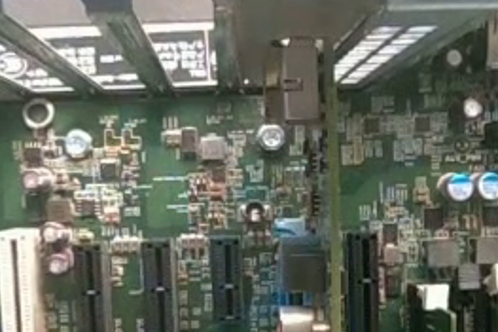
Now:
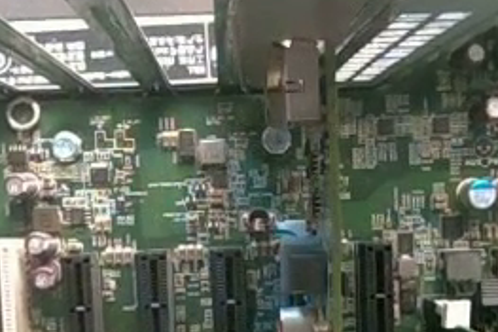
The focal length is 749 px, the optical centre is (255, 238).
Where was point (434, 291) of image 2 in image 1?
[417, 277]
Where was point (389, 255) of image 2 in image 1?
[374, 243]
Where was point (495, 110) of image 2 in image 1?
[471, 111]
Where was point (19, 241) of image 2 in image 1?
[35, 231]
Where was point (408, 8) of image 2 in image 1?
[381, 22]
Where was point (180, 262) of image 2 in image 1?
[183, 250]
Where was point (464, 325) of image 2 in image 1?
[443, 307]
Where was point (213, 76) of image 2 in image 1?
[212, 79]
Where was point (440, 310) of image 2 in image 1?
[421, 293]
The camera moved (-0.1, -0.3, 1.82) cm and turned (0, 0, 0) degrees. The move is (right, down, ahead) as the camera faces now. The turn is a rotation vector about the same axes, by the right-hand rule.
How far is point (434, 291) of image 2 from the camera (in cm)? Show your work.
Same point in image 1: (417, 277)
Lens distortion: small
Corrected for the turn = (417, 277) rotated by (0, 0, 0) degrees = (417, 277)
Shift in x = 417 - 434 = -17 px
Pixels from centre = 417 - 255 = 162 px
Depth = (focal length * move right - pixels from centre * move ahead) / shift = (749 * (-0.1) - 162 * 1.82) / (-17) = (-74.9 - 294.84) / (-17) = -369.74 / (-17) = 21.7 cm
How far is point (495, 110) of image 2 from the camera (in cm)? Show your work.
Same point in image 1: (471, 111)
Lens distortion: small
Corrected for the turn = (471, 111) rotated by (0, 0, 0) degrees = (471, 111)
Shift in x = 471 - 495 = -24 px
Pixels from centre = 471 - 255 = 216 px
Depth = (focal length * move right - pixels from centre * move ahead) / shift = (749 * (-0.1) - 216 * 1.82) / (-24) = (-74.9 - 393.12) / (-24) = -468.02 / (-24) = 19.5 cm
